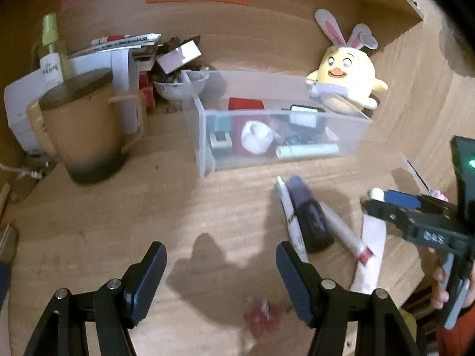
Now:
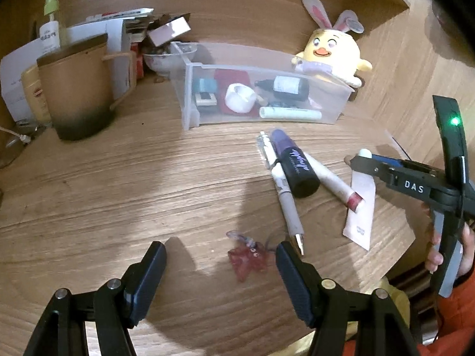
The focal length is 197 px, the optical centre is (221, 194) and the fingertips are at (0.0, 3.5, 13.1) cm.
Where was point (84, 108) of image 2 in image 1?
[94, 153]
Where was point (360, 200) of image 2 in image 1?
[371, 256]
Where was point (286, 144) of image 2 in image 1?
[303, 196]
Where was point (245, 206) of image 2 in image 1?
[261, 265]
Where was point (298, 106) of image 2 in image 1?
[315, 139]
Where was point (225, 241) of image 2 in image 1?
[241, 304]
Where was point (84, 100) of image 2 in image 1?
[92, 146]
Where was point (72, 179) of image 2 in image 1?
[89, 231]
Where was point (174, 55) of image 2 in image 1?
[185, 84]
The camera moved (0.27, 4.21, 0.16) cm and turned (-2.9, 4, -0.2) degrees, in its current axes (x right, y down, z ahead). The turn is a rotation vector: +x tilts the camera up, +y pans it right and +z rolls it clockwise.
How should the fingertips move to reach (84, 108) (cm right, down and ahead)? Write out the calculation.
Same point in image 1: (94, 153)
Lens distortion: too large to triangulate
Depth by eye ~ 16.0 cm
Right of the camera ~ -14.8 cm
Down from the camera ~ -9.4 cm
Offset = (right, down, depth) - fingertips = (-14.8, -9.4, 16.0) - (0.0, 3.5, 13.1) = (-14.8, -12.9, 2.9) cm
Between the fingers? no
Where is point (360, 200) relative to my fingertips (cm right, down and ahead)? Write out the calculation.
Same point in image 1: (371, 256)
Lens distortion: too large to triangulate
Depth by eye ~ 14.5 cm
Right of the camera ~ 12.5 cm
Down from the camera ~ 0.6 cm
Offset = (right, down, depth) - fingertips = (12.5, 0.6, 14.5) - (0.0, 3.5, 13.1) = (12.5, -2.9, 1.4) cm
Between the fingers? no
